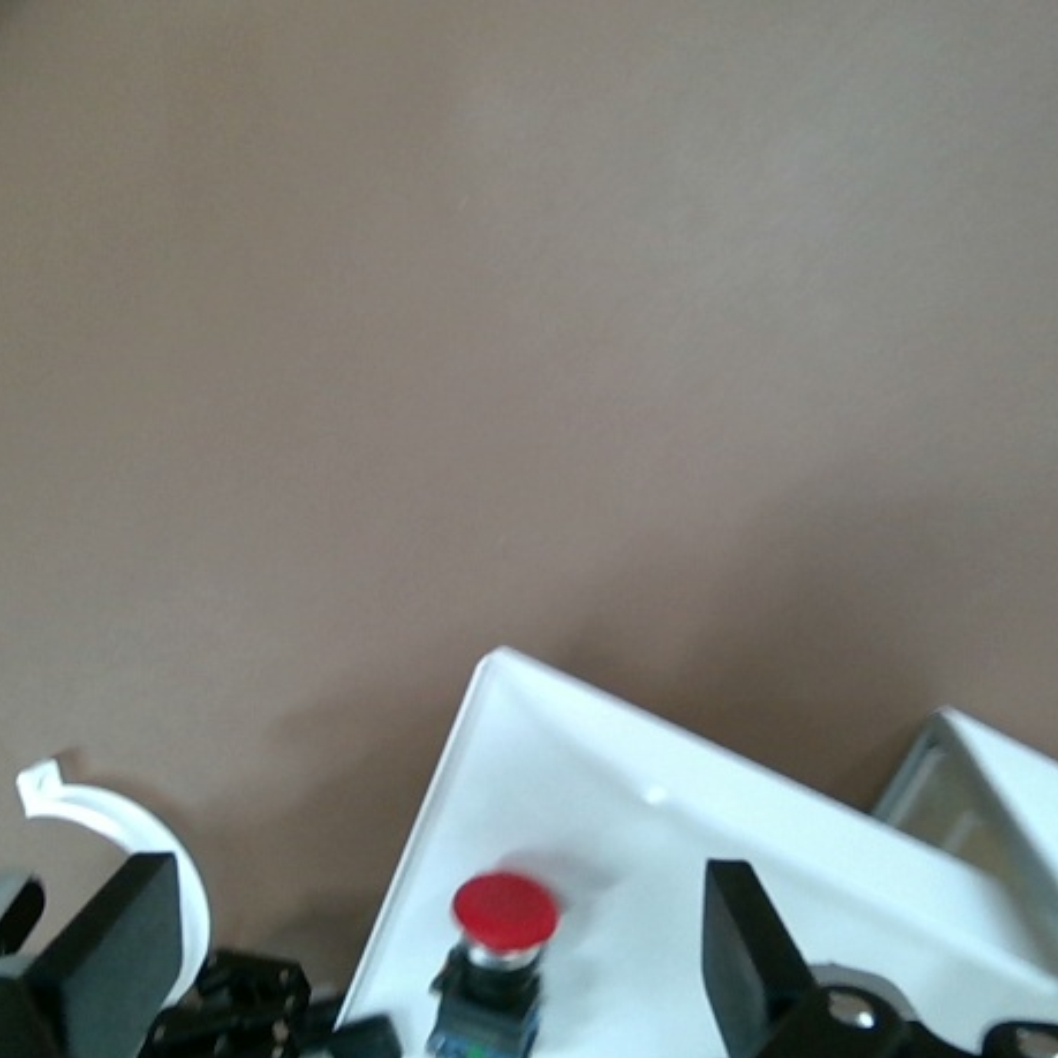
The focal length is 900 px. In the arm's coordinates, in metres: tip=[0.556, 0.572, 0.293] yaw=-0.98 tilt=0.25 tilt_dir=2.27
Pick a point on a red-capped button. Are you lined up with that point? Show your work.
Red-capped button: at (505, 911)
Where the gripper would land: (624, 592)
Gap right in the image ≈ -0.023 m
Gap up in the image ≈ -0.082 m
Image right, in the arm's axes = (cos(yaw), sin(yaw)) = (cos(-0.98), sin(-0.98)) = (0.557, -0.830)
Image up, in the arm's axes = (-sin(yaw), cos(yaw)) = (0.830, 0.557)
Move = gap right * image right + gap up * image up = -0.023 * (0.557, -0.830) + (-0.082) * (0.830, 0.557) = (-0.081, -0.027) m
Target = tip + move = (0.556, 0.572) + (-0.081, -0.027) = (0.475, 0.545) m
Length of the move = sqrt((-0.081)^2 + (-0.027)^2) = 0.085 m
Lined up (within 0.02 m)? 0.085 >= 0.02, so no
